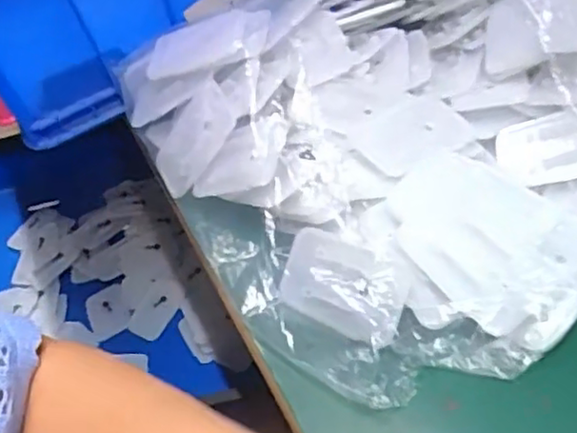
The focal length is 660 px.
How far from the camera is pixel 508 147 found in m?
0.363

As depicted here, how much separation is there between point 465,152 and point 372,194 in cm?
6.4

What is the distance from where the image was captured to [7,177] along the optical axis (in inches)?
36.36

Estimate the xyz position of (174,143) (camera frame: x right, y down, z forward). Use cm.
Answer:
(-7.2, -4.6, 42.1)

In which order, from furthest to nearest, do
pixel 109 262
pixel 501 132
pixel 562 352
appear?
1. pixel 109 262
2. pixel 501 132
3. pixel 562 352

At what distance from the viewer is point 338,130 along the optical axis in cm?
38.3

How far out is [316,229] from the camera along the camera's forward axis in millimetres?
341

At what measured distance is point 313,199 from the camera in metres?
0.346

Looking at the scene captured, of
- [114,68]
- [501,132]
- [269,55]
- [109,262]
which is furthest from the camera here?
[109,262]

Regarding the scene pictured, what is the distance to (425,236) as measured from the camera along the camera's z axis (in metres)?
0.314

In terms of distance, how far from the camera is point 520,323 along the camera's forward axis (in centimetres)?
28.8

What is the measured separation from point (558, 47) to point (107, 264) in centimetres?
58.7

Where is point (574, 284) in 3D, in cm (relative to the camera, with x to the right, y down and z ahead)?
(13.0, 3.1, 29.4)

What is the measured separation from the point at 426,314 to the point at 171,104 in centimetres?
22.7

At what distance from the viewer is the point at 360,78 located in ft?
1.356

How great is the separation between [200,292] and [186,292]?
20 mm

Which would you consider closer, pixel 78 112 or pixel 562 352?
pixel 562 352

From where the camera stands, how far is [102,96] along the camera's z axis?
47.3 centimetres

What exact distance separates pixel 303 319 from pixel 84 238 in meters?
0.559

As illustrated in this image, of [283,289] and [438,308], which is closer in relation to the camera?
[438,308]

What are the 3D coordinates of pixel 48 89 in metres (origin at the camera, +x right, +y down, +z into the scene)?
(-0.164, -0.086, 0.458)

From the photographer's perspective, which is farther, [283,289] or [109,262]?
[109,262]

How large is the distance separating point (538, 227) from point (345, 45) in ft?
0.655
